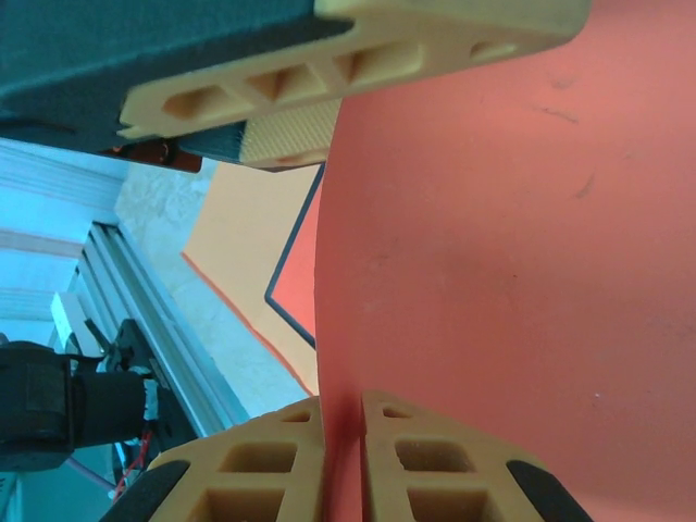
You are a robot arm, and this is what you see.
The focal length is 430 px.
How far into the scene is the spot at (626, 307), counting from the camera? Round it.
About 12 cm from the camera.
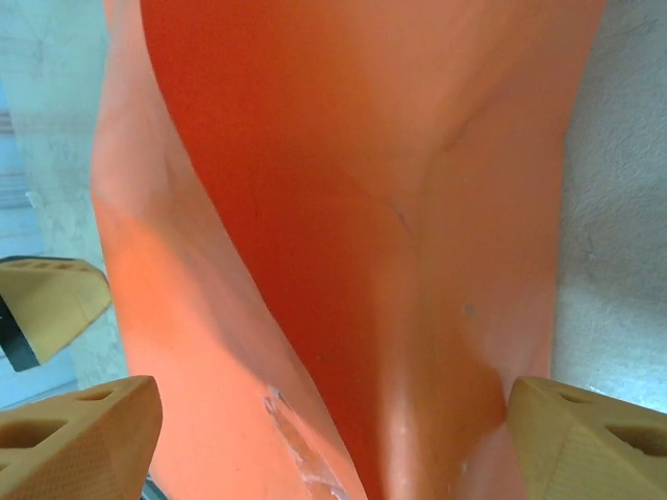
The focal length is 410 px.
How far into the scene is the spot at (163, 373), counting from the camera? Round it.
About 14 cm from the camera.
